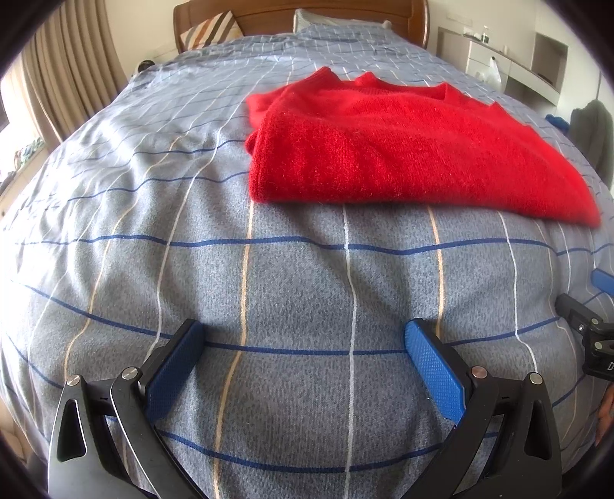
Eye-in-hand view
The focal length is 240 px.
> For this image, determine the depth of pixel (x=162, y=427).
Close to 6.2 centimeters.
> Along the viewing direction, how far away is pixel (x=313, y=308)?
Its depth is about 8.4 centimeters.
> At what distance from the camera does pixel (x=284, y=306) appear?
Close to 8.5 centimeters.
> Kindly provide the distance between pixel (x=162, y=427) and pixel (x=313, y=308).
Around 8.0 centimeters, point to point.
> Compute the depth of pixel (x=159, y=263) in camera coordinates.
That's 10.1 centimeters.
